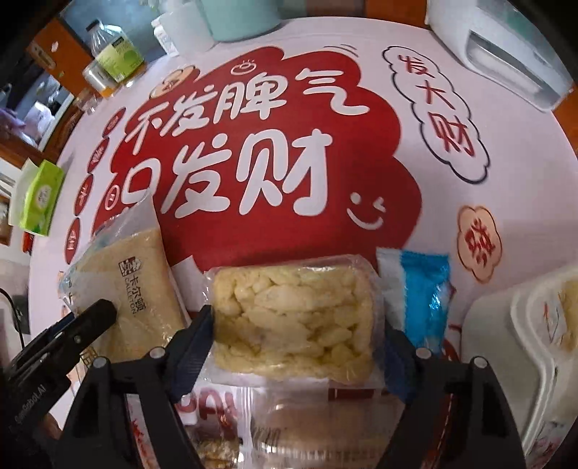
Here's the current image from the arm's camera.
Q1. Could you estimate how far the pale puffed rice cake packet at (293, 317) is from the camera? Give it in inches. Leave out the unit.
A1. 3.6

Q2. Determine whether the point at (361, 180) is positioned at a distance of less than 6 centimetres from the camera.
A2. no

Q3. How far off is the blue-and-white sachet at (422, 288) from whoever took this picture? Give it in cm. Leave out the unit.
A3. 9.6

